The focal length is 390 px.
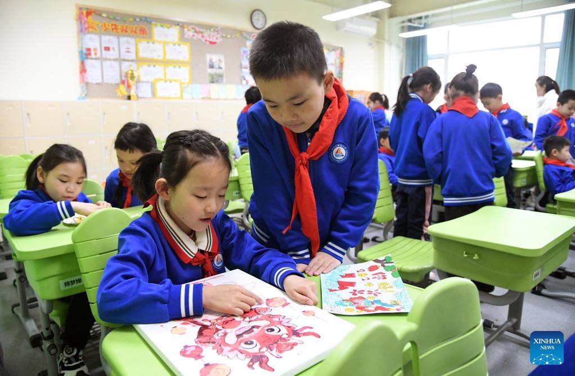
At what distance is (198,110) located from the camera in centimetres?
552

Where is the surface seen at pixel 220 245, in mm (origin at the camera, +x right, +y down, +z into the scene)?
(-197, 170, 1146)

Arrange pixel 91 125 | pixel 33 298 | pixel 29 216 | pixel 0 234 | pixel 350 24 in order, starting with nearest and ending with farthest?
pixel 29 216, pixel 33 298, pixel 0 234, pixel 91 125, pixel 350 24

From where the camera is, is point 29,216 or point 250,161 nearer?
point 250,161

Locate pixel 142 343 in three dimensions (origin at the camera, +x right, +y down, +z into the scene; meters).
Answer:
(-0.27, 0.29, 0.72)

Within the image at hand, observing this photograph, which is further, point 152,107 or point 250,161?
point 152,107

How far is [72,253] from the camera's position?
4.71 ft

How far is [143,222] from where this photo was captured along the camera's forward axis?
0.98m

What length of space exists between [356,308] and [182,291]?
14.3 inches

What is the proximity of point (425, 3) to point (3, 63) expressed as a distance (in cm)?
774

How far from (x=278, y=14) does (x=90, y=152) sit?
401cm

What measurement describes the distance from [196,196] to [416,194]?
2.07 m

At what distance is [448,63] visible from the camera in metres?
8.89

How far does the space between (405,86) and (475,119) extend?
557 mm

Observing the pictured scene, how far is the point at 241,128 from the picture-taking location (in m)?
4.25

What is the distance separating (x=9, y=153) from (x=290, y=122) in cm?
441

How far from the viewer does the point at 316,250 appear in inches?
45.2

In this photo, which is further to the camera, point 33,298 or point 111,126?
point 111,126

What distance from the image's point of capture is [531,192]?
184 inches

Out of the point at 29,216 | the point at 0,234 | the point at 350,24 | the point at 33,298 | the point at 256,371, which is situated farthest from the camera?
the point at 350,24

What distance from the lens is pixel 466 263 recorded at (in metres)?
1.59

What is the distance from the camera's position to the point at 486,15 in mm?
8141

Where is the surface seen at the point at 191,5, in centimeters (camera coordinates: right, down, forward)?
(-140, -265, 562)
